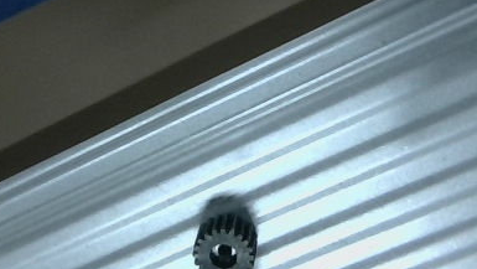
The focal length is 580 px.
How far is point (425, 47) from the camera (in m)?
0.185
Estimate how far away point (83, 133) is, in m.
0.204
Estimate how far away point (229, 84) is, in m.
0.191
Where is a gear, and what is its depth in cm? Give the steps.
Pixel: (226, 247)
Edge pixels: (197, 238), (254, 256)
Span in the image = √((254 − 197)² + (256 − 238)²) = 60 px
True span ≈ 2.0 cm
Distance = focal length × true span / span in the image = 580 × 2.0 / 60 = 19.3 cm
